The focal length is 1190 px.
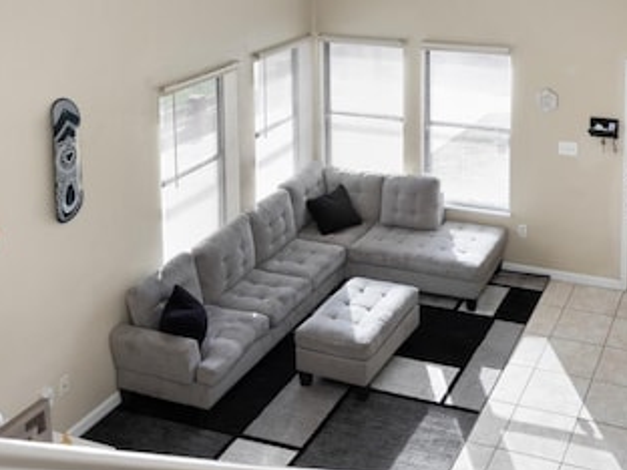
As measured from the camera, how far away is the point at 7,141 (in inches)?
262

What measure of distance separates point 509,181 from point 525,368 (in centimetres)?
225

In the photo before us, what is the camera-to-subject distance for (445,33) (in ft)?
33.3

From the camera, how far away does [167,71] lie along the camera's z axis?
8209 millimetres

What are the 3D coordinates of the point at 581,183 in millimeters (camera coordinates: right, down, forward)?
(2260, -434, 10049)

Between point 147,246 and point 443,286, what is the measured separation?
2733 mm

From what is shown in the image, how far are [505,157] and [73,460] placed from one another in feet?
31.3

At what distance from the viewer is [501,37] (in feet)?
32.7

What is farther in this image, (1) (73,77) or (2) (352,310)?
(2) (352,310)

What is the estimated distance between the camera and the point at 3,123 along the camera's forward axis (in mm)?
6599

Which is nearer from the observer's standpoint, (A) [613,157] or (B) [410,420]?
(B) [410,420]

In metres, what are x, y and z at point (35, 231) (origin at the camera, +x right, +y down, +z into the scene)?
(-1.65, -0.02, 7.02)

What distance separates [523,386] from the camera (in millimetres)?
8420

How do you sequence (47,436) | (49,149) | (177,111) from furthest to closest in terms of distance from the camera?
(177,111), (49,149), (47,436)

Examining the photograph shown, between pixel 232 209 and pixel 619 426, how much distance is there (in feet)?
11.2

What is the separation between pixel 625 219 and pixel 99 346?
4.61m

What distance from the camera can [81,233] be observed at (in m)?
7.47

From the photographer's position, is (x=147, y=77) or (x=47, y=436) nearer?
(x=47, y=436)

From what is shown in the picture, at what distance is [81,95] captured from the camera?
7268 mm

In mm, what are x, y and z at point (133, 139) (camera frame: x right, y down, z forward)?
(-1201, -638, 7881)

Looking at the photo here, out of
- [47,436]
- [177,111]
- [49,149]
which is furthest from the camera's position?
[177,111]

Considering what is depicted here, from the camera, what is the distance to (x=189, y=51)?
8481mm

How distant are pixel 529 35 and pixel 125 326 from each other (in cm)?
422
